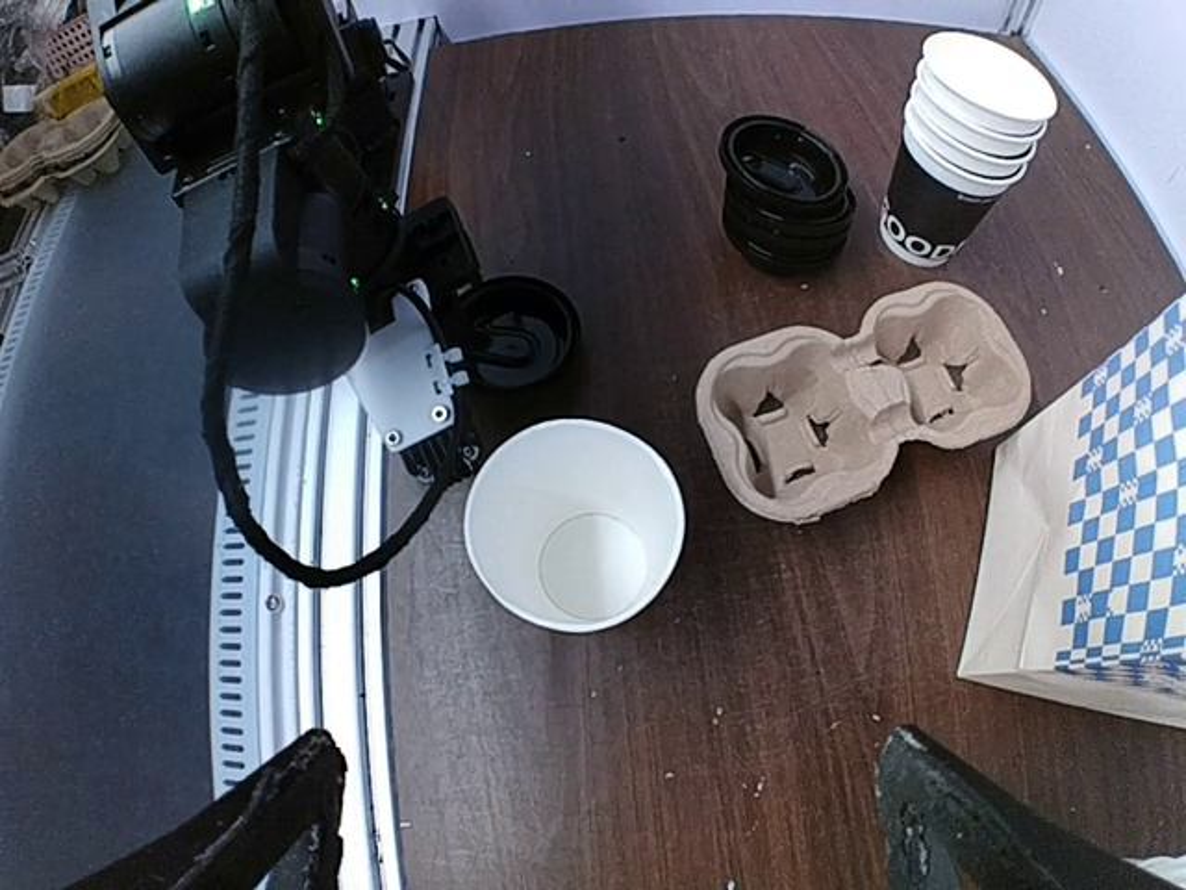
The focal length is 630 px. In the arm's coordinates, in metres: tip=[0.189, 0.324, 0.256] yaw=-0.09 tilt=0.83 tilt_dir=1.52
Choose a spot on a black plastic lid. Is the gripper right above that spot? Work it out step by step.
Black plastic lid: pixel (517, 334)
Going straight down, the gripper lands at: (632, 725)
Offset right in the picture ≈ -0.064 m
Offset up in the picture ≈ 0.231 m
Picture right, in the arm's axes = (cos(yaw), sin(yaw)) = (cos(-0.09), sin(-0.09)) = (0.996, -0.090)
Picture up, in the arm's axes = (-sin(yaw), cos(yaw)) = (0.090, 0.996)
Move = offset right × picture right + offset up × picture up = -0.064 × (0.996, -0.090) + 0.231 × (0.090, 0.996) = (-0.043, 0.236) m
Target = tip + move = (0.189, 0.324) + (-0.043, 0.236) = (0.146, 0.560) m
Length of the move = √((-0.043)² + 0.236²) = 0.240 m
Lined up (within 0.02 m)? 0.240 ≥ 0.02, so no
